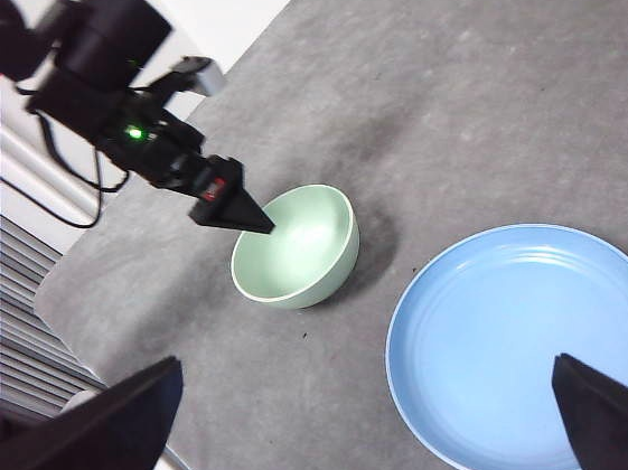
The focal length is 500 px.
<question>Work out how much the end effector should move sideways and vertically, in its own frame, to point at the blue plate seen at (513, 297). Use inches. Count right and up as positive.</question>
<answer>[+4.6, -4.3]</answer>
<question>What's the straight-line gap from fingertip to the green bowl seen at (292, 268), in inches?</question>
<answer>16.1</answer>
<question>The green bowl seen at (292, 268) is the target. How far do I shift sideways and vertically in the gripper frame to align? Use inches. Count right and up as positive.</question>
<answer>[-3.0, -5.3]</answer>
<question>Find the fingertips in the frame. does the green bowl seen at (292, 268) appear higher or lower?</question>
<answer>higher</answer>
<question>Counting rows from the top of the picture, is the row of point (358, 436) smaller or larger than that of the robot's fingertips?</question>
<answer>larger</answer>
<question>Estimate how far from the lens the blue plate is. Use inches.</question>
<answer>15.9</answer>
